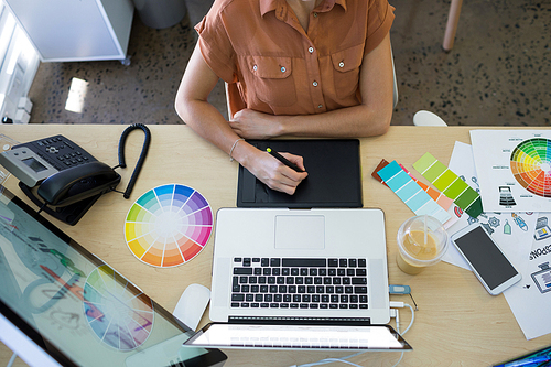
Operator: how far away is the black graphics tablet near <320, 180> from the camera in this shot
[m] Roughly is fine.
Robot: around 1.03 m
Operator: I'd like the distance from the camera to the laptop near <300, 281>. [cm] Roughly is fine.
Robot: around 93 cm
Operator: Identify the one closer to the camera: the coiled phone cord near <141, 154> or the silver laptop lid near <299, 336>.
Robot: the silver laptop lid
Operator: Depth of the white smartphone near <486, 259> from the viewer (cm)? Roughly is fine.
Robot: around 94 cm
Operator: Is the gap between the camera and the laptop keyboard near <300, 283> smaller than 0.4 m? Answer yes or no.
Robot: no
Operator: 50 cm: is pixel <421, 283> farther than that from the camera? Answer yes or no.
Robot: yes
